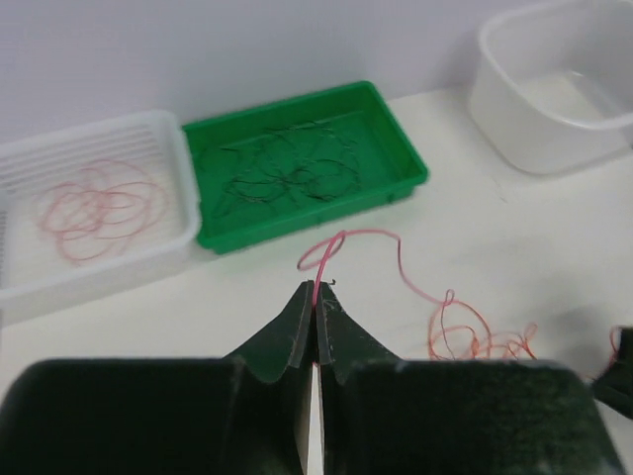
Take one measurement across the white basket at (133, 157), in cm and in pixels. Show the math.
Physical size: about 27.3 cm
Edges: (69, 129), (109, 293)
Size in the image = sqrt((109 - 69)^2 + (293 - 129)^2) = 169 px
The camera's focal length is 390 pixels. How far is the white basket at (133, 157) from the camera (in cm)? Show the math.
Distance = focal length * physical size / size in the image = 390 * 27.3 / 169 = 63.0 cm
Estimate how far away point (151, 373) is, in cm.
3.2
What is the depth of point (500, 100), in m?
0.631
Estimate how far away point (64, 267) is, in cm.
61.5
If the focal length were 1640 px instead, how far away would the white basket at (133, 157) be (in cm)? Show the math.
Distance = focal length * physical size / size in the image = 1640 * 27.3 / 169 = 264.9 cm
